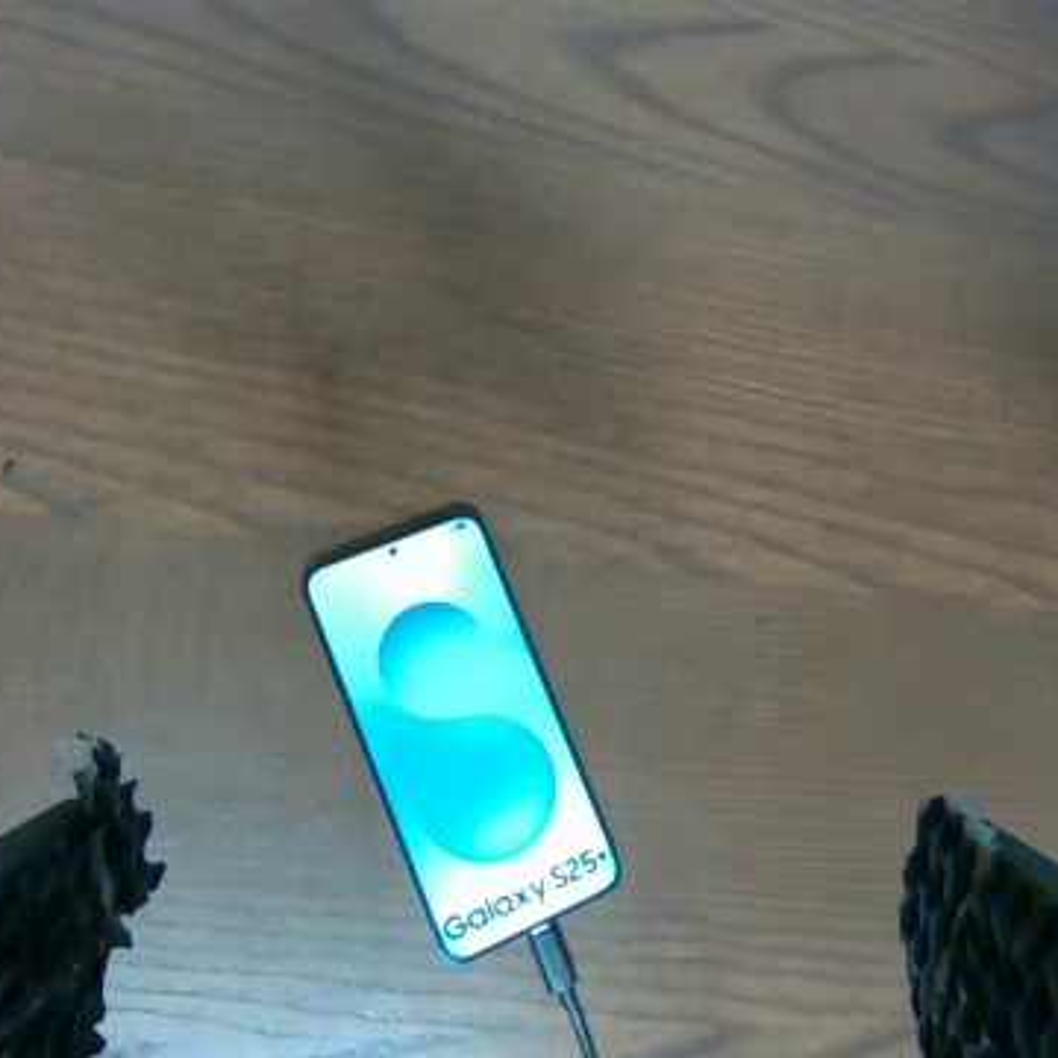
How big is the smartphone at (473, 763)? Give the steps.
Real size ≈ 16.1 cm
Edges: (381, 533), (537, 923)
Size in the image = √((537 - 381)² + (923 - 533)²) = 420 px
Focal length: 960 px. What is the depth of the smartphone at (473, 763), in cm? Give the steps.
Depth = focal length × real size / size in the image = 960 × 16.1 / 420 = 36.8 cm
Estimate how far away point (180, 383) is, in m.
0.378
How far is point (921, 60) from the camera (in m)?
0.503
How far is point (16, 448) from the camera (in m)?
0.359
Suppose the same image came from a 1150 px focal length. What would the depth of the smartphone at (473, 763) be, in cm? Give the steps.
Depth = focal length × real size / size in the image = 1150 × 16.1 / 420 = 44.1 cm
